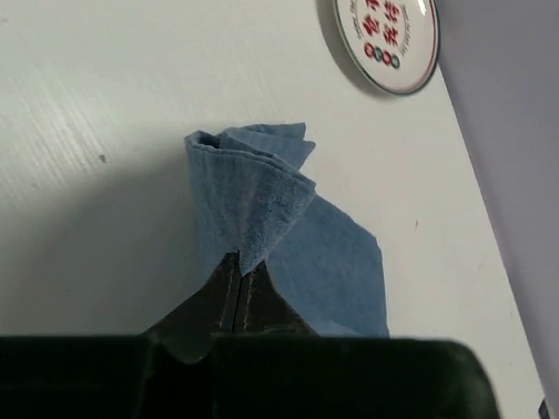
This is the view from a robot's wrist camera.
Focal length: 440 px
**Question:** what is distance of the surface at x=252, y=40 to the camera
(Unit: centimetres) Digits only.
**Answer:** 42.9

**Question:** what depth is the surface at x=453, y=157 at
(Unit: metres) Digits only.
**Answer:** 0.653

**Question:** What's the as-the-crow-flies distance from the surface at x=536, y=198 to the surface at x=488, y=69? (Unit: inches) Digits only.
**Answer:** 8.1

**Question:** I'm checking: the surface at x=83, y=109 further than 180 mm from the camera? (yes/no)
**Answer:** Yes.

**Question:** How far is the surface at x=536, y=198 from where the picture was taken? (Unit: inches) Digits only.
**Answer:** 25.8

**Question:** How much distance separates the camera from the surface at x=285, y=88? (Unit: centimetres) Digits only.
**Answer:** 45.4

